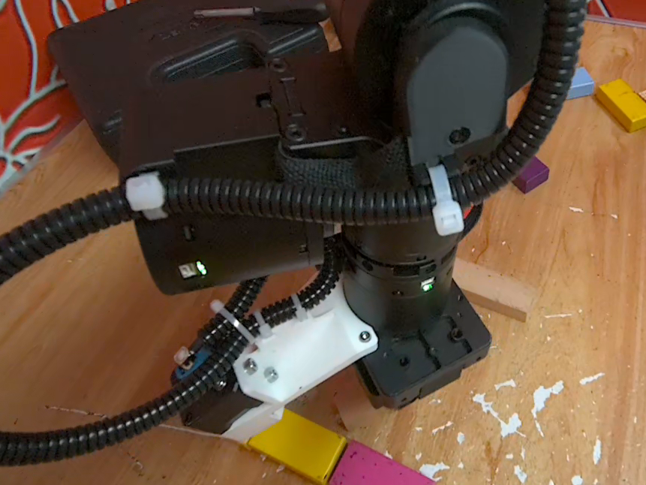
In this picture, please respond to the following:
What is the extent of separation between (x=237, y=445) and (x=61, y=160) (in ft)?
1.196

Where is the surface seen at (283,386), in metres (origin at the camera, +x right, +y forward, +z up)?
(-0.017, 0.268, -0.067)

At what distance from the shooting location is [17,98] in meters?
0.608

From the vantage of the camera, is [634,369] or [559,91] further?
[634,369]

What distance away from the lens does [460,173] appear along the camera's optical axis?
0.608 ft

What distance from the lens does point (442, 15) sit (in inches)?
6.05

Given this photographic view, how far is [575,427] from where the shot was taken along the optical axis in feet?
1.023

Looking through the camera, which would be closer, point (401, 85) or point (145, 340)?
point (401, 85)

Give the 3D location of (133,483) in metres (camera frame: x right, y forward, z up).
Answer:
(-0.116, 0.373, -0.146)

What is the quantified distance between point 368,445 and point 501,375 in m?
0.104

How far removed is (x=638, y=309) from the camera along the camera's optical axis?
34.5cm

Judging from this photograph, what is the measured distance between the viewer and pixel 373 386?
26.9 centimetres

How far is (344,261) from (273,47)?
1.115ft

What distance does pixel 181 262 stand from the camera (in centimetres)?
21.1

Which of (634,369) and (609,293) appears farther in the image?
(609,293)

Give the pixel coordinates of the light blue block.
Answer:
(580, 83)

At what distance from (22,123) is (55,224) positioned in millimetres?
488

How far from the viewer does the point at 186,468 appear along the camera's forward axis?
14.51 inches
